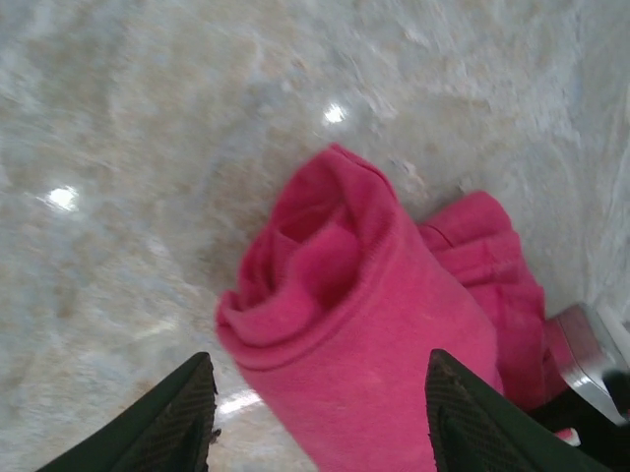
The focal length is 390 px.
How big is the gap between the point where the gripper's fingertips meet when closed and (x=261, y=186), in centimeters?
12.0

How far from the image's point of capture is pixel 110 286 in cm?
18.7

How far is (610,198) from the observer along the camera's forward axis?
253 mm

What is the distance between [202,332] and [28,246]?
0.296ft

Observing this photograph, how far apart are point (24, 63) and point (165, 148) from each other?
0.06 meters

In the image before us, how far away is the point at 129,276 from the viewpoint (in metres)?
0.19

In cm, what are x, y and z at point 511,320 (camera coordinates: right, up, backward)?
(10.4, -4.2, -20.2)

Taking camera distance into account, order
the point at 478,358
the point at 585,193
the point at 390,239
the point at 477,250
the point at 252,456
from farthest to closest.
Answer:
the point at 585,193
the point at 252,456
the point at 477,250
the point at 478,358
the point at 390,239

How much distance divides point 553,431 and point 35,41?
0.32 meters

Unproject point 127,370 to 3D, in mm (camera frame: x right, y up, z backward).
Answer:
(-96, -67, -198)

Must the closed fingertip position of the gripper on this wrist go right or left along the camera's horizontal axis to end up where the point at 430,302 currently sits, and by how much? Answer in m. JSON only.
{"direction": "right", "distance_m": 0.042}

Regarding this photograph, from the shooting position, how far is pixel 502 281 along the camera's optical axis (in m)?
0.21

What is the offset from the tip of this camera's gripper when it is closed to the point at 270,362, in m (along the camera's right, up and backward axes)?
(-0.017, -0.011, -0.042)

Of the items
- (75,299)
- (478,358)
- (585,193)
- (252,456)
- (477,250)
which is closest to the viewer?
(478,358)

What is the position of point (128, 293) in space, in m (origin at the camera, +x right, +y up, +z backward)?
(-0.092, -0.027, -0.190)

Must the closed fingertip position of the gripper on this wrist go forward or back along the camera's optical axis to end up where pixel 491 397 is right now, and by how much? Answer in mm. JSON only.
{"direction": "back", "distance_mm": 28}

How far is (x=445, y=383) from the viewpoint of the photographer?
0.08 m

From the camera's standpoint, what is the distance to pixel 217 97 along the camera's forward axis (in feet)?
0.60

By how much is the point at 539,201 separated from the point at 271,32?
0.613 feet

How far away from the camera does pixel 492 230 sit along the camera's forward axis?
8.26 inches

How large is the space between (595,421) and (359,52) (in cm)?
22.5

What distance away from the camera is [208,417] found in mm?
89

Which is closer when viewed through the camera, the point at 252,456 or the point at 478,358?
the point at 478,358

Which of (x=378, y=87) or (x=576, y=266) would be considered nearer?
(x=378, y=87)

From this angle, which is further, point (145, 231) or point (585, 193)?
point (585, 193)

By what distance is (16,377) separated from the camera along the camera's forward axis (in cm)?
18.5

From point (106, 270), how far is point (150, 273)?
20 millimetres
